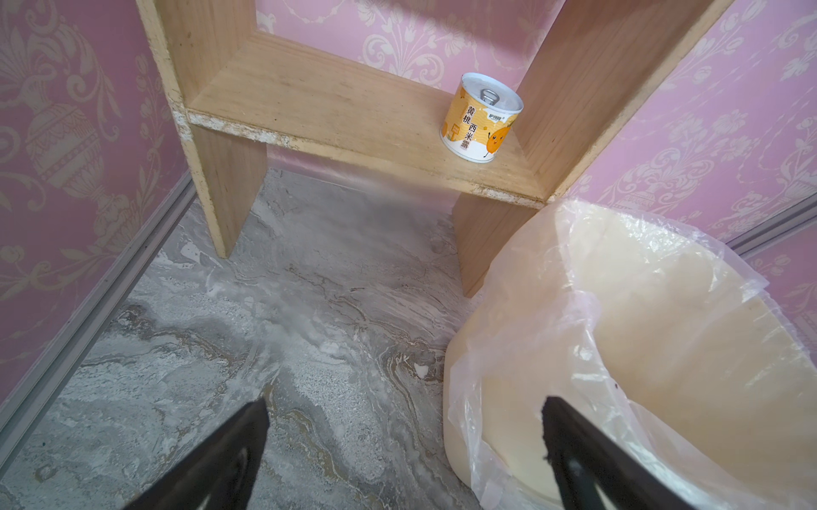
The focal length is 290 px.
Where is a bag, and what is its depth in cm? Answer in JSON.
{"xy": [625, 317], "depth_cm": 33.8}
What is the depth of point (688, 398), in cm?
27.3
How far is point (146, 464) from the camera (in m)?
0.271
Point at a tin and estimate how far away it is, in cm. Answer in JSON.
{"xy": [486, 107], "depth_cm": 29.4}
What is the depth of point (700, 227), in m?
0.674
